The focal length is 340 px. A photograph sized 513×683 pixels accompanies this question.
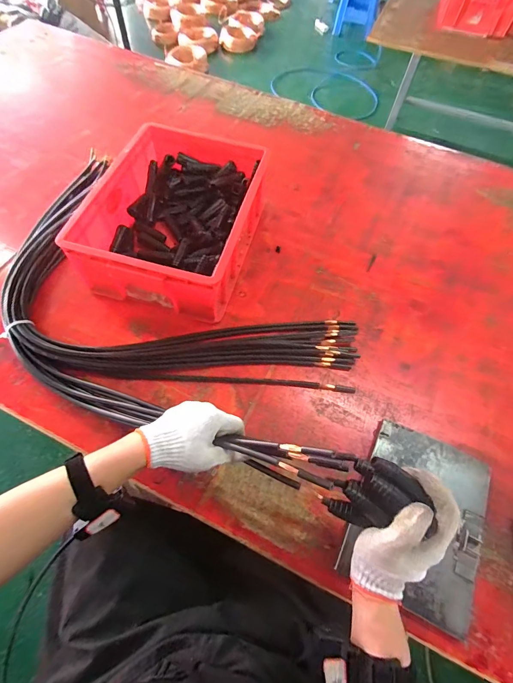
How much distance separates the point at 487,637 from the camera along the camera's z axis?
0.471m

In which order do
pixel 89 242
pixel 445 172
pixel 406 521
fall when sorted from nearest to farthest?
pixel 406 521
pixel 89 242
pixel 445 172

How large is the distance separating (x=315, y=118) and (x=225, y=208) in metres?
0.576

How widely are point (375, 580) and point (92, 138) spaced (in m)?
1.195

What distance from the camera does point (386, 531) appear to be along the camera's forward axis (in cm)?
35.9

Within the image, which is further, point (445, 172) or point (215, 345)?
point (445, 172)

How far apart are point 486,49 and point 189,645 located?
2.149 metres

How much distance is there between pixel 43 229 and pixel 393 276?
0.795 m

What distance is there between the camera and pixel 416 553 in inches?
13.86

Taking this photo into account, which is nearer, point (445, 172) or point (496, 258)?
point (496, 258)

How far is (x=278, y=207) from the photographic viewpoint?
2.798ft

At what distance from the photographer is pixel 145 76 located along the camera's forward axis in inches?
43.97

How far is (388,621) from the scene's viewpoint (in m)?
0.369

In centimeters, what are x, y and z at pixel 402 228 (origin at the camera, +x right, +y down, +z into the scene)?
(36.7, -28.4, 84.3)

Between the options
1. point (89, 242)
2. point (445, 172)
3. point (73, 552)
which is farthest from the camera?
point (445, 172)

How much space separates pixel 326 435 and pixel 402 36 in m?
1.662

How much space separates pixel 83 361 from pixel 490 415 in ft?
2.521

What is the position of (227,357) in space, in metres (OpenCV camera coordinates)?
(-0.057, 0.033, 0.661)

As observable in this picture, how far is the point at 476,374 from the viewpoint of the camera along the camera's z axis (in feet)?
2.218

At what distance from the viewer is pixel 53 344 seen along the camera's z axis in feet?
2.002

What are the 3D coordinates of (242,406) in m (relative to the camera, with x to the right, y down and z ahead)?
(-0.026, 0.118, 0.609)

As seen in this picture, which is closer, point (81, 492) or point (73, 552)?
point (81, 492)

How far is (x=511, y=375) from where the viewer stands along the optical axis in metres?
0.672
